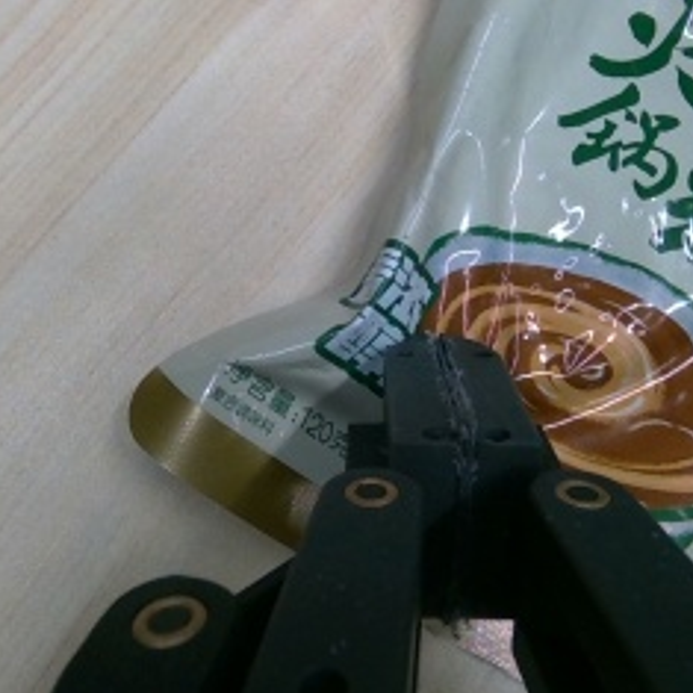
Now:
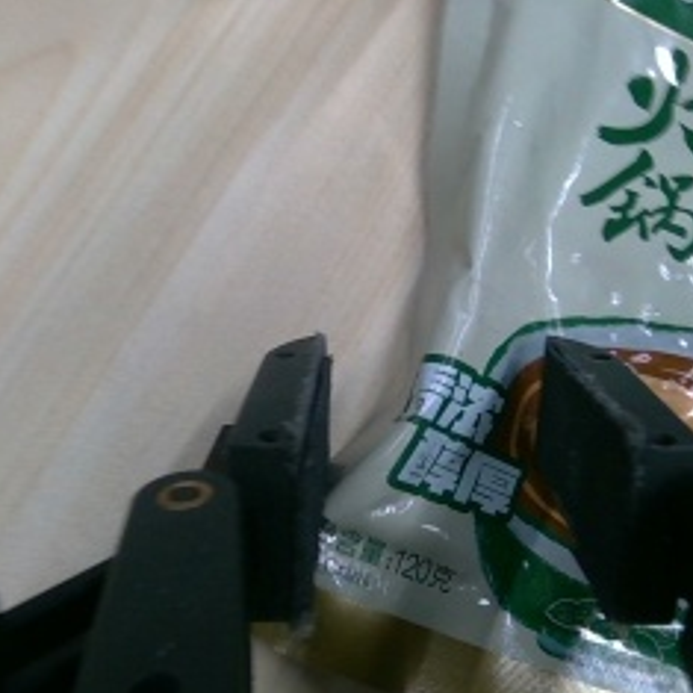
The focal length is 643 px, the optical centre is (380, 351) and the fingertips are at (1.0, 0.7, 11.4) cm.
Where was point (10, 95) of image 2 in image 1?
out of view
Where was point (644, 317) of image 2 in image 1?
[596, 245]
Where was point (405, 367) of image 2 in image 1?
[363, 247]
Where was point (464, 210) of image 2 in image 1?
[440, 101]
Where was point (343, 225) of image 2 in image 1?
[312, 119]
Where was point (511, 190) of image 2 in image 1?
[491, 88]
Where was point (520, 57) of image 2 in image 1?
out of view
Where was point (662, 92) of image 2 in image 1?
[663, 32]
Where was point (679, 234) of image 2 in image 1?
[649, 172]
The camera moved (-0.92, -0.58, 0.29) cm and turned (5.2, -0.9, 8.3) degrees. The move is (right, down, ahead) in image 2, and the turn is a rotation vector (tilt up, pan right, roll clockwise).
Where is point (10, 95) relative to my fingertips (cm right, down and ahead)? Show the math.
Match in image 1: out of view, so can't triangulate
Estimated depth ≈ 13.3 cm
Right of the camera ≈ -7.8 cm
Down from the camera ≈ -5.4 cm
Offset = (right, down, depth) − fingertips = (-7.8, -5.4, 13.3) − (1.0, 0.7, 11.4) = (-8.8, -6.1, 1.9) cm
Would closing now pinch that exact spot? no
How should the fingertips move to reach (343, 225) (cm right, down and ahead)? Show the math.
Match in image 1: (312, 119)
Lens distortion: small
Corrected for the turn = (312, 119) rotated by (-5.2, 0.9, -8.3) degrees = (296, 194)
Shift in x = 296 − 343 = -47 px
Pixels from centre = 296 − 380 = -84 px
Depth = (focal length × move right − pixels from centre × move ahead) / shift = (643 × (-0.92) − (-84) × 0.29) / (-47) = (-591.56 − (-24.36)) / (-47) = -567.2 / (-47) = 12.1 cm
Right of the camera = (x − centre x) × depth / focal length = (343 − 380) × 12.1 / 643 = -0.7 cm
Down from the camera = (y − centre y) × depth / focal length = (225 − 351) × 12.1 / 643 = -2.4 cm
Offset = (right, down, depth) − fingertips = (-0.7, -2.4, 12.1) − (1.0, 0.7, 11.4) = (-1.7, -3.1, 0.7) cm
Would closing now pinch that exact spot? no
